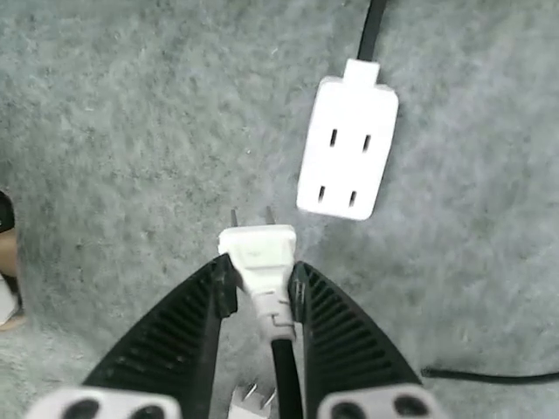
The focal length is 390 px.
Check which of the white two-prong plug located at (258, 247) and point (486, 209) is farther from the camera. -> The farther one is point (486, 209).
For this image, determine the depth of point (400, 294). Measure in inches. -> About 7.6 inches from the camera.
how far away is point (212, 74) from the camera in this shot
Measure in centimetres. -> It's about 15.4 centimetres away.
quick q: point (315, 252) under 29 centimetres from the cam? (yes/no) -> Yes.
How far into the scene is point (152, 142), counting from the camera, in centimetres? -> It's roughly 17.0 centimetres from the lens.
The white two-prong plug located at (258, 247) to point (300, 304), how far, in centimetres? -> About 2.4 centimetres apart.
